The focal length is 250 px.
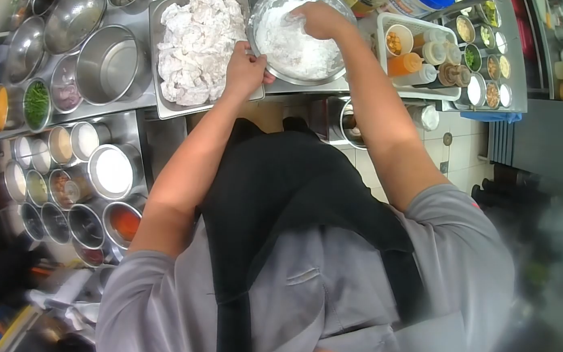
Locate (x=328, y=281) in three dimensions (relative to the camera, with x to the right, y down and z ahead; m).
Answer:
(0.042, 0.098, 0.212)

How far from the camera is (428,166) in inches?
12.61

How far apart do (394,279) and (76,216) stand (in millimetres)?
934

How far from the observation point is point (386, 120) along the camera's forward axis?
1.256 feet

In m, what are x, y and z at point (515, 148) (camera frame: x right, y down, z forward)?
(1.828, -0.143, 1.270)

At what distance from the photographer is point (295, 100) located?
1.408 metres

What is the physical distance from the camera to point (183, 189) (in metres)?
0.389

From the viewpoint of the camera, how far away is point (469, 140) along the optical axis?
173.3 centimetres

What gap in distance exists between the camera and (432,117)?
138.8 cm

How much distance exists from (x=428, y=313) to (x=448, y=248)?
0.226ft

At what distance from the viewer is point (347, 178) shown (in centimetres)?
30.3

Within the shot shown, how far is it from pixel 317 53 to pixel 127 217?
72.7 centimetres

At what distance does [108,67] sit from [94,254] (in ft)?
2.809

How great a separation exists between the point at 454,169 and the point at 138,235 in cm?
225.1

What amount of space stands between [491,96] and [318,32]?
74.5cm

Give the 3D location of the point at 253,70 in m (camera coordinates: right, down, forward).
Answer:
(-0.054, -0.203, 0.447)

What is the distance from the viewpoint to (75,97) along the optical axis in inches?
19.83

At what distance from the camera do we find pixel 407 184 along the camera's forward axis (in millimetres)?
322
